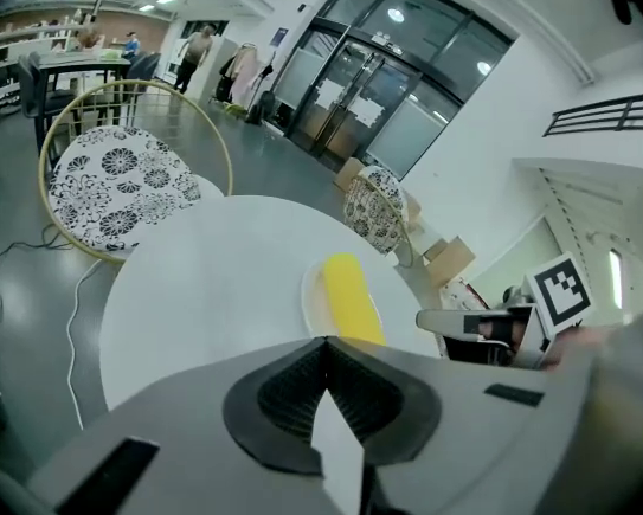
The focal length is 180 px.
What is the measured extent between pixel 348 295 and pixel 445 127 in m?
3.48

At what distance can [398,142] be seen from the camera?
2758 mm

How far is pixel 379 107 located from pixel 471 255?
3218 mm

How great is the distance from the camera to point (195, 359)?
121 millimetres

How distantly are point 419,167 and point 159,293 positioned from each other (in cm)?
341.9

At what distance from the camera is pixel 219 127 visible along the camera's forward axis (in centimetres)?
226.4

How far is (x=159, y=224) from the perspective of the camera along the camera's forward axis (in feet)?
0.55

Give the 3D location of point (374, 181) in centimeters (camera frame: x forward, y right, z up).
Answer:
(66.8, 21.5, 30.4)

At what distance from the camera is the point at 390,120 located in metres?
2.63

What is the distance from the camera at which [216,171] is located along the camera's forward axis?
166.8cm

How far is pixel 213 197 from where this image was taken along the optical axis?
0.49 meters

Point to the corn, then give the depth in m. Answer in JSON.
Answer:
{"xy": [348, 294], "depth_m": 0.224}

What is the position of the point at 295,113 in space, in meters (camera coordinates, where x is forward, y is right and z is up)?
(3.113, -0.555, 3.045)

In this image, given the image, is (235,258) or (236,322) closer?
(236,322)

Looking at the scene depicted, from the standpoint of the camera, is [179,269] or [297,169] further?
[297,169]

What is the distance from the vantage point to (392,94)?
7.845 ft

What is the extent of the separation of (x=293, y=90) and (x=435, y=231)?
4.07 meters

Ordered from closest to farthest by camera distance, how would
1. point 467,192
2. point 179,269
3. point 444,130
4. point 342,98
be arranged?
point 179,269 → point 444,130 → point 467,192 → point 342,98
